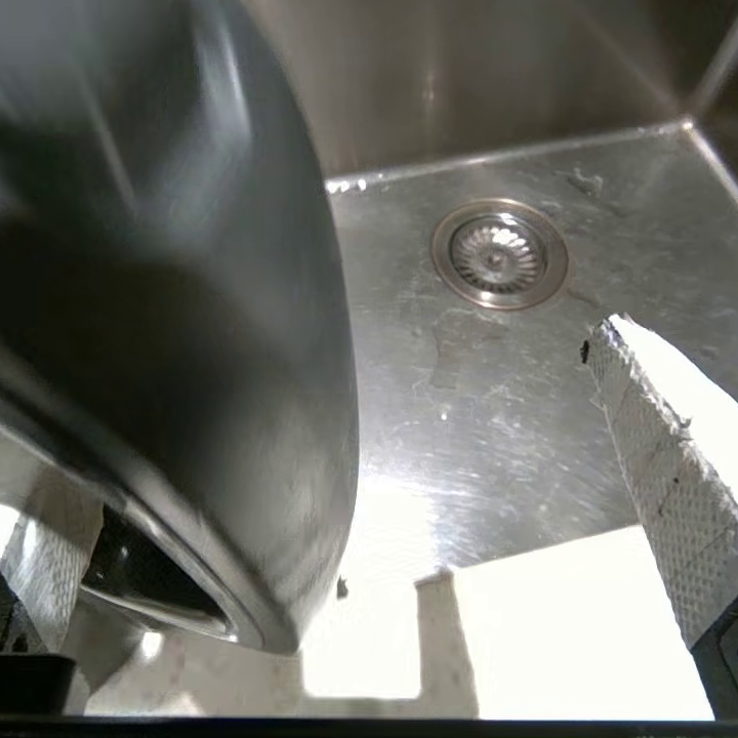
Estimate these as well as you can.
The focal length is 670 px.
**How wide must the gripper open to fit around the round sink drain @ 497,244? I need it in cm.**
11.7 cm

